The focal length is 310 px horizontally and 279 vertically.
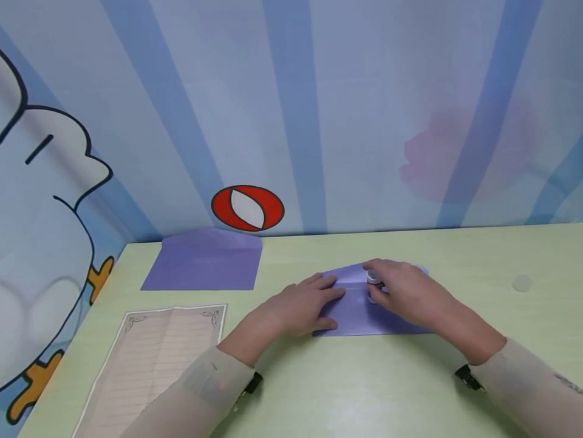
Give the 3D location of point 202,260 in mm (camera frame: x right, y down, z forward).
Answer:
(-174, 91, 646)

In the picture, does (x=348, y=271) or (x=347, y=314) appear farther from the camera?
(x=348, y=271)

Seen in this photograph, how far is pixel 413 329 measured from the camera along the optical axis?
503 mm

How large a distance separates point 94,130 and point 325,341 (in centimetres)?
51.3

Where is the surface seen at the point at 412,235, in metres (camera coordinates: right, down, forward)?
(0.259, 0.040, 0.649)

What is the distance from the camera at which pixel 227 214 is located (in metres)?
0.66

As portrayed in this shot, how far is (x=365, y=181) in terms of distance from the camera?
0.57 metres

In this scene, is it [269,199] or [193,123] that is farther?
[269,199]

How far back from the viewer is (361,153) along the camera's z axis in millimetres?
524

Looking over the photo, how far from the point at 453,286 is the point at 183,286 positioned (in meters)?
0.50

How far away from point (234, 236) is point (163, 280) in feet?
0.52

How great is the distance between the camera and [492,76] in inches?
15.66

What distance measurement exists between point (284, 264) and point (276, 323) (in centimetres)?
21.6

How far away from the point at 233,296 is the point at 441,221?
45.6 cm

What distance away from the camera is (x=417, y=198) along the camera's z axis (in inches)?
23.55

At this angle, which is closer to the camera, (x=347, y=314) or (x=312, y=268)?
(x=347, y=314)

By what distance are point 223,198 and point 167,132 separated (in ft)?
0.55

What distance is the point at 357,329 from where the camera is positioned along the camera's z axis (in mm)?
518

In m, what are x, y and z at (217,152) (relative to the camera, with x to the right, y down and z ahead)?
(-0.122, -0.123, 0.540)

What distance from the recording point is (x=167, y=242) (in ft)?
2.26

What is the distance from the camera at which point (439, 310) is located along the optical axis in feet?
1.26
